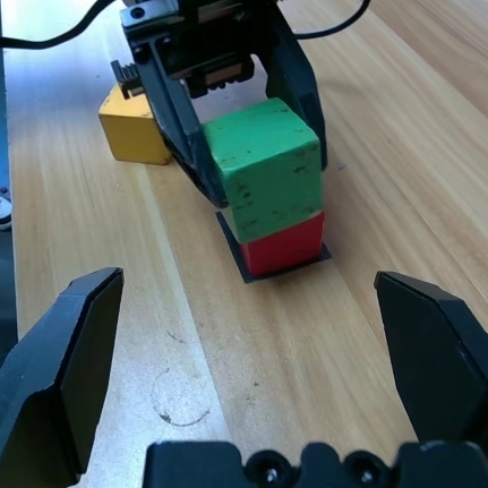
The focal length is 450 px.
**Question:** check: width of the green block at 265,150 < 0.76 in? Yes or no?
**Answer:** no

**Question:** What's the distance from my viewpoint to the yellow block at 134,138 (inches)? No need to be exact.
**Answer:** 11 in

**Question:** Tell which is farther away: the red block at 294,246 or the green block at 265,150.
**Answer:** the red block

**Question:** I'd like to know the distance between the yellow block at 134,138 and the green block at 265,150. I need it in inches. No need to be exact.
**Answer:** 5 in

